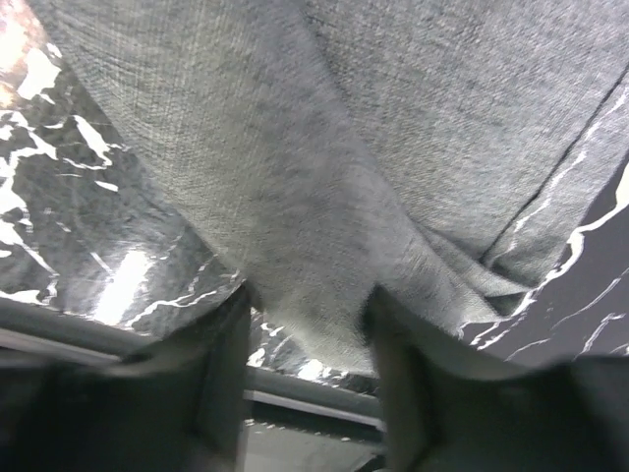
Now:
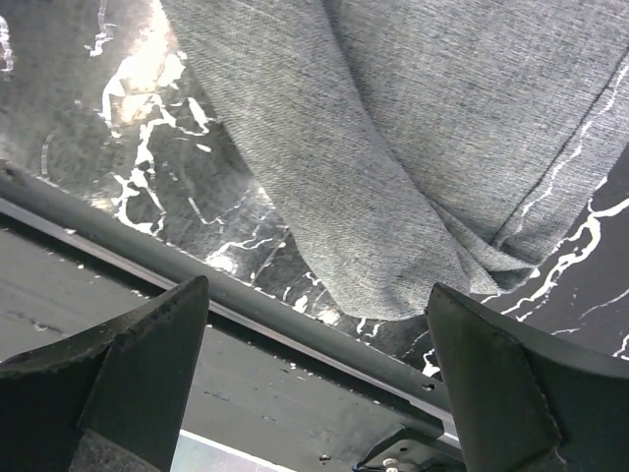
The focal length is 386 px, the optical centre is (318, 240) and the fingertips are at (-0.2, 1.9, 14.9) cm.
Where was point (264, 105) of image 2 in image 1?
[202, 127]
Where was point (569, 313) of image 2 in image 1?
[543, 326]
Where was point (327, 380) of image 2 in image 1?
[290, 428]
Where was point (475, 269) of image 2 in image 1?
[468, 297]
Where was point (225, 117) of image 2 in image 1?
[138, 146]
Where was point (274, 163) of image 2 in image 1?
[221, 207]
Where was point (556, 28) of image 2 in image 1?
[571, 9]
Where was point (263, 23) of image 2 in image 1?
out of view
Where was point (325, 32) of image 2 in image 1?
[289, 12]
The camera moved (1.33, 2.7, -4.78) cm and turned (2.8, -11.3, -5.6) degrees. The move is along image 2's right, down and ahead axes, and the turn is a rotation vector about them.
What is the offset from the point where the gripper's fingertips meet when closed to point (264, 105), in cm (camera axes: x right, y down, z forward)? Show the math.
Match in image 1: (202, 127)
Lens distortion: small
Without the rotation = (202, 127) rotated by (-2.8, 11.3, 5.6) degrees = (292, 144)
Disparity in y = 144 − 105 = 39 px
Pixels from centre = 144 − 240 = -96 px
Depth = (focal length × move down − pixels from centre × move ahead) ÷ disparity = (386 × 2.7 − (-96) × (-4.78)) ÷ 39 = (1042.2 − 458.88) ÷ 39 = 583.32 ÷ 39 = 15.0 cm
Right of the camera = (x − centre x) × depth ÷ focal length = (264 − 318) × 15.0 ÷ 386 = -2.1 cm
Down from the camera = (y − centre y) × depth ÷ focal length = (105 − 240) × 15.0 ÷ 386 = -5.2 cm
From the fingertips = (right, down, depth) − fingertips = (-2.1, -5.2, 15.0) − (-0.2, 1.9, 14.9) = (-1.9, -7.1, 0.1) cm
Would the fingertips close on that exact spot? no
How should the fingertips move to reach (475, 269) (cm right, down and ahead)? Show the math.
Match in image 1: (468, 297)
Lens distortion: small
Without the rotation = (468, 297) rotated by (-2.8, 11.3, 5.6) degrees = (558, 344)
Disparity in x = 558 − 475 = 83 px
Pixels from centre = 558 − 318 = 240 px
Depth = (focal length × move right − pixels from centre × move ahead) ÷ disparity = (386 × 1.33 − 240 × (-4.78)) ÷ 83 = (513.38 − (-1147.2)) ÷ 83 = 1660.58 ÷ 83 = 20.0 cm
Right of the camera = (x − centre x) × depth ÷ focal length = (475 − 318) × 20.0 ÷ 386 = 8.1 cm
Down from the camera = (y − centre y) × depth ÷ focal length = (269 − 240) × 20.0 ÷ 386 = 1.5 cm
From the fingertips = (right, down, depth) − fingertips = (8.1, 1.5, 20.0) − (-0.2, 1.9, 14.9) = (8.3, -0.4, 5.1) cm
Would the fingertips close on that exact spot? no
